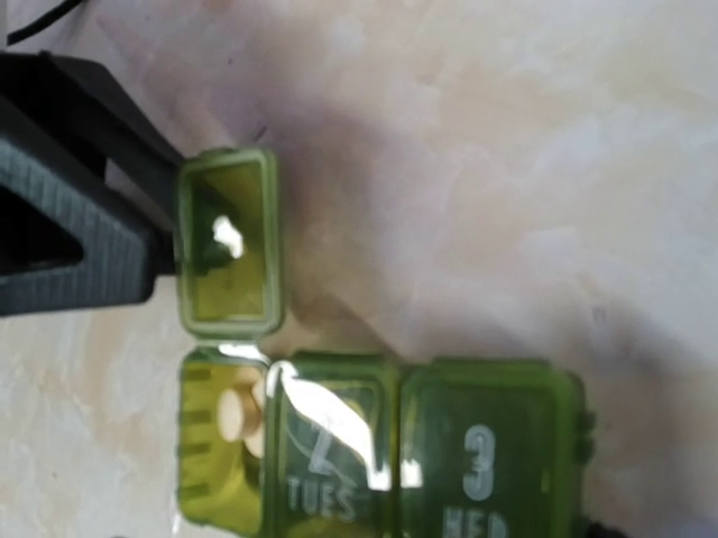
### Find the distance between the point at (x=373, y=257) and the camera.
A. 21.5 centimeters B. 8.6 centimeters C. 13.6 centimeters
C.

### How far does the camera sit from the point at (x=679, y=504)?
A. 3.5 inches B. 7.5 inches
A.

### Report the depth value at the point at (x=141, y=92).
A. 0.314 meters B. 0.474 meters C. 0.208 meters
C.

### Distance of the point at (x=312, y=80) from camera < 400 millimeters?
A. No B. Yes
B.

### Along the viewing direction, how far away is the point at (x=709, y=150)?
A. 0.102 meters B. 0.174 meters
A.

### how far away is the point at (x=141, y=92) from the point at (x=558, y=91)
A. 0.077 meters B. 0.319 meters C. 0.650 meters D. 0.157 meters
D.

